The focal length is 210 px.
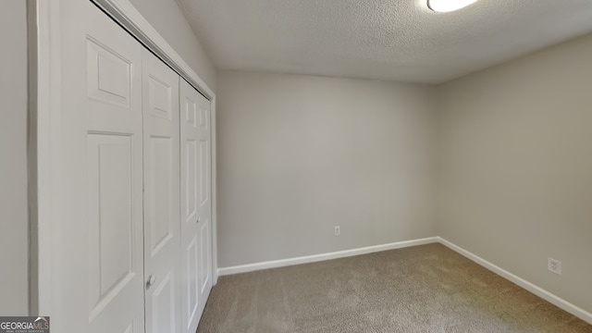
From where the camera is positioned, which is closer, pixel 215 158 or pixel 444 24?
pixel 444 24

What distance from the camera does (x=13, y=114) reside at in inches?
17.0

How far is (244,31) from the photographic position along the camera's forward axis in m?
1.63

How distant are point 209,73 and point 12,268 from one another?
198cm

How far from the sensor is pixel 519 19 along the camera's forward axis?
1483mm

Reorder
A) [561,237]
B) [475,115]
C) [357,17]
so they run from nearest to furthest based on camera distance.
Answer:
[357,17] < [561,237] < [475,115]

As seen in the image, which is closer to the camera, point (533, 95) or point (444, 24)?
point (444, 24)

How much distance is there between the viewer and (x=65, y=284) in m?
0.53

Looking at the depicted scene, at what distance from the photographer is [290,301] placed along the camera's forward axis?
1983mm

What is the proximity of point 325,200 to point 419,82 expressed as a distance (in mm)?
2178

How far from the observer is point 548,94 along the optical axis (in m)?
1.91

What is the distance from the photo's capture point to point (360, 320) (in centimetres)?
176

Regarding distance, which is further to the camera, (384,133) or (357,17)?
(384,133)

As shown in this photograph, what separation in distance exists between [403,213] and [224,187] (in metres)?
2.52

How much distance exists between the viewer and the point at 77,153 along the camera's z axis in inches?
22.9

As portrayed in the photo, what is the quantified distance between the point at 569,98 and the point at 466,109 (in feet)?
3.00

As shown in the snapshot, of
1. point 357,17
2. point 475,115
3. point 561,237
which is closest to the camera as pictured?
point 357,17

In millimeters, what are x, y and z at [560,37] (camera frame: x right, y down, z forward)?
(2195, -1072, 1707)

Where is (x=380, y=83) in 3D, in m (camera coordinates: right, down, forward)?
(1.17, -1.15, 2.85)

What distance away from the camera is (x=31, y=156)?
458mm

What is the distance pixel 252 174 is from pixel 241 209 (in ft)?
1.44

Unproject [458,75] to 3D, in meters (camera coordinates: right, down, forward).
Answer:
(2.09, -1.17, 2.65)

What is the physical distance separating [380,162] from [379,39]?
161 centimetres
